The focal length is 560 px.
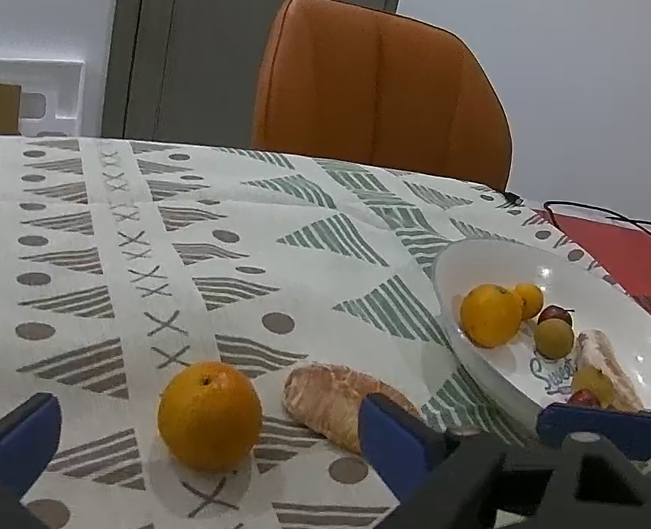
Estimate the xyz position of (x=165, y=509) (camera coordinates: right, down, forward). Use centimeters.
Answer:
(-5.6, 9.0, 18.4)

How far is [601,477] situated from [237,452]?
14.6 centimetres

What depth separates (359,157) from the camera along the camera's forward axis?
2.762 ft

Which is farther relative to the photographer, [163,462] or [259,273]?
[259,273]

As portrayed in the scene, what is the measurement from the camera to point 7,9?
1263mm

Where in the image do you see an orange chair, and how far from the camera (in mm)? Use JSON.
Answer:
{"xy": [382, 100], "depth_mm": 846}

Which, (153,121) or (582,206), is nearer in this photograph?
(582,206)

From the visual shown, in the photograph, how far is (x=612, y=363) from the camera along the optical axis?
1.039ft

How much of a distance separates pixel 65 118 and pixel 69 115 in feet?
0.05

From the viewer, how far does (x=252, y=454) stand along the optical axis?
21.9 centimetres

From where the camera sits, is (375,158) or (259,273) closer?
(259,273)

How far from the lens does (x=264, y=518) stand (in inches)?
7.62

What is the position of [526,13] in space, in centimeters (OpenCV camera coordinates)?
(52.2, -60.2, 120.6)

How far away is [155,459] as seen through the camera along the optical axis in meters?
0.20

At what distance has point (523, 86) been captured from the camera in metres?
1.25

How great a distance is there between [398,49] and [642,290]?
0.53 metres

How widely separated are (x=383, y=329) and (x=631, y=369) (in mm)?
191

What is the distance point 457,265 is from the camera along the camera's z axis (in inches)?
13.77

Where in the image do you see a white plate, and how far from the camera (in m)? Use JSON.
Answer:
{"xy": [501, 264], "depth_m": 0.382}
